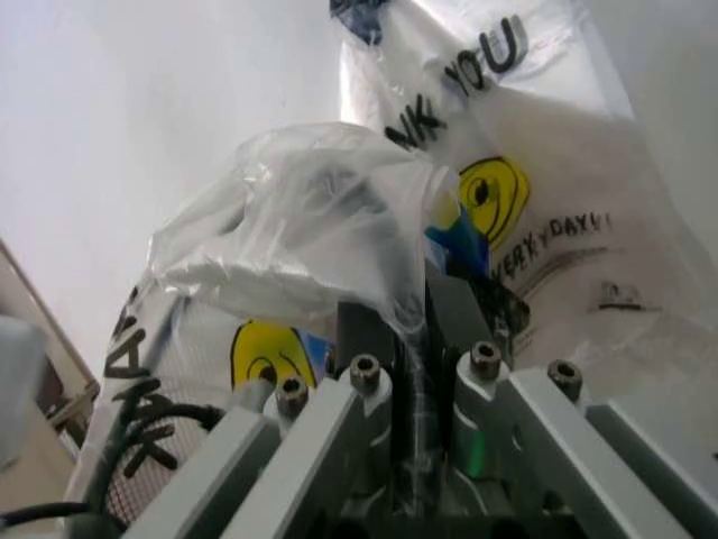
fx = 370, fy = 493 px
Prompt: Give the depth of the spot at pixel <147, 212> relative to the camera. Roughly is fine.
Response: About 56 centimetres.

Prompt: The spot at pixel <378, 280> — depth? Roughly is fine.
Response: About 11 centimetres.

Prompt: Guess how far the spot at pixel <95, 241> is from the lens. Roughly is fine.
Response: About 62 centimetres.

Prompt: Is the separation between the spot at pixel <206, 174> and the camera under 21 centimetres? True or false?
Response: False.

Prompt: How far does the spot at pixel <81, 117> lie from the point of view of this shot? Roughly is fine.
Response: About 55 centimetres.

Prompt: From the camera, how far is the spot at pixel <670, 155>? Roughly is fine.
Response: About 32 centimetres.

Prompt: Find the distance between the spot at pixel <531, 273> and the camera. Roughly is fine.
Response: About 37 centimetres.

